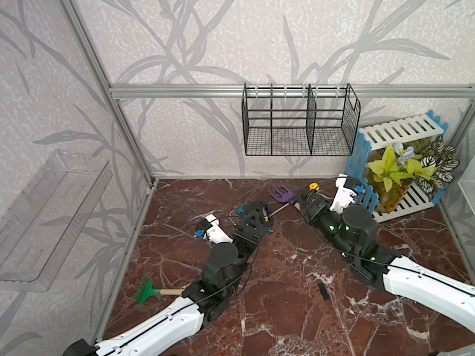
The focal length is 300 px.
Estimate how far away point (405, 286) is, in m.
0.543
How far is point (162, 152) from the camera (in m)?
1.173
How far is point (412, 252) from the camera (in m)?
1.016
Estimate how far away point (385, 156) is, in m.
0.905
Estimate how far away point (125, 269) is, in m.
0.990
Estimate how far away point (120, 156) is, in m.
1.069
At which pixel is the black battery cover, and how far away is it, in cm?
(323, 291), 93.1 cm
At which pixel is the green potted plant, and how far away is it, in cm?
(426, 164), 89.9 cm
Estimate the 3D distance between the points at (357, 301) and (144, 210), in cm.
85.3
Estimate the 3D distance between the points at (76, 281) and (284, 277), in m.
0.601
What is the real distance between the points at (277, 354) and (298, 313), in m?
0.125
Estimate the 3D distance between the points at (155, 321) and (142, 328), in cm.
2.3
